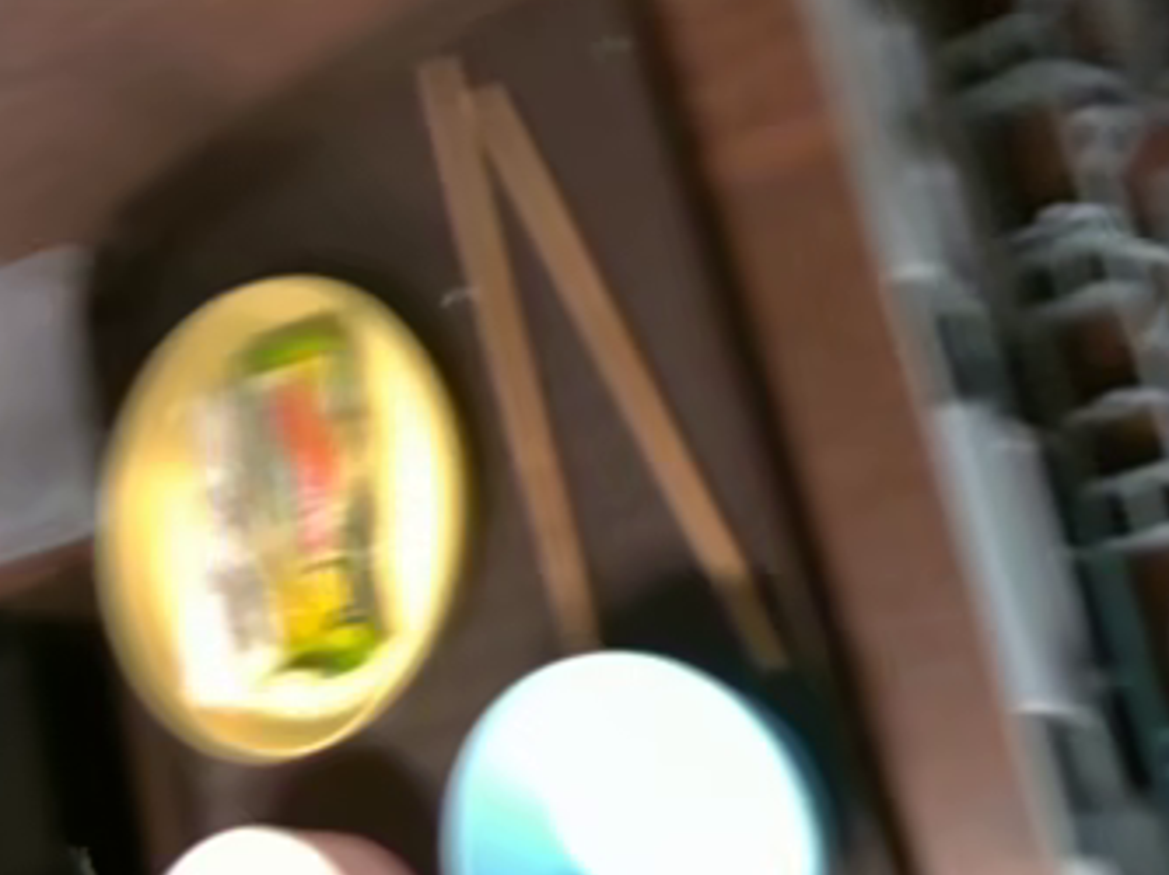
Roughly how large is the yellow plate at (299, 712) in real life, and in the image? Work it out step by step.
Real span ≈ 18.5 cm
Edges: (280, 281), (280, 757)
Span in the image = 757 - 281 = 476 px
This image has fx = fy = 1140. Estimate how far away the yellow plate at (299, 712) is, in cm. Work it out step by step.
Depth = focal length × real span / span in the image = 1140 × 18.5 / 476 = 44.3 cm
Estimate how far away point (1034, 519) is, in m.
0.243
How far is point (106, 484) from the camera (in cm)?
50.7
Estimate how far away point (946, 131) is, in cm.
30.4
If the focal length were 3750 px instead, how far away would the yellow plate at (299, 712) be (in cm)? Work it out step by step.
Depth = focal length × real span / span in the image = 3750 × 18.5 / 476 = 145.7 cm
